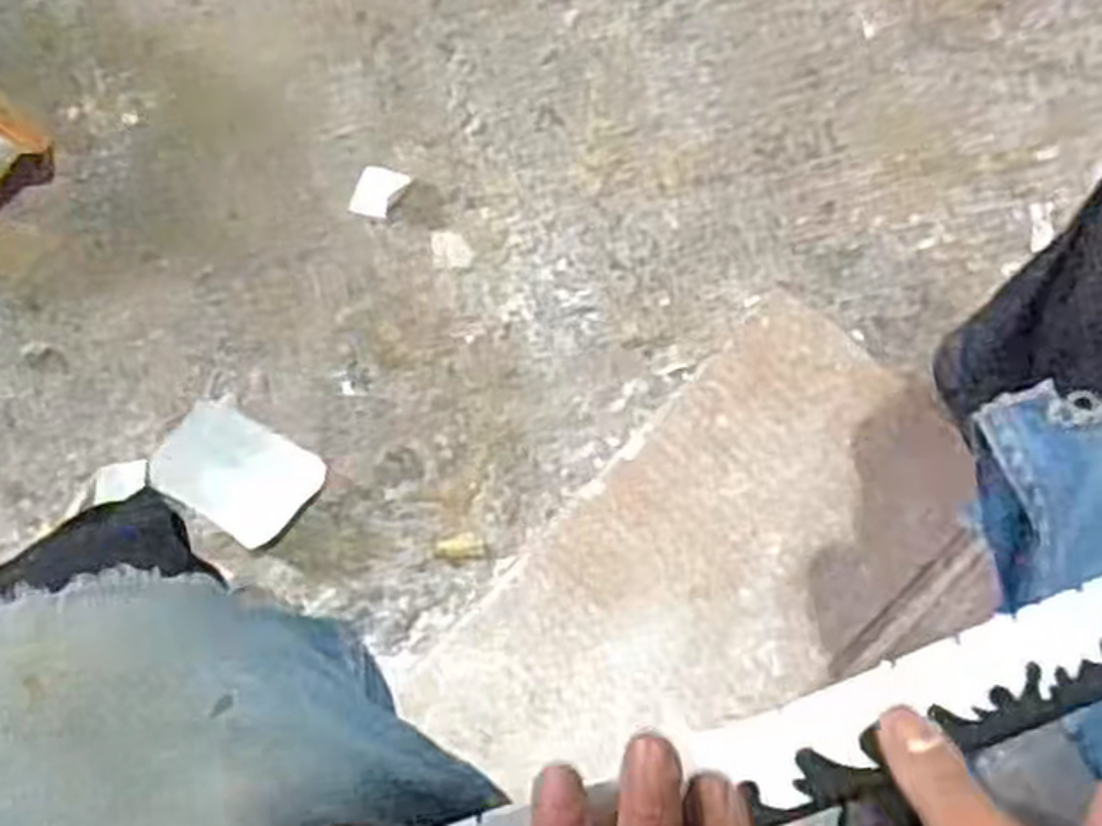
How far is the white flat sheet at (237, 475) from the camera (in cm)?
64.4
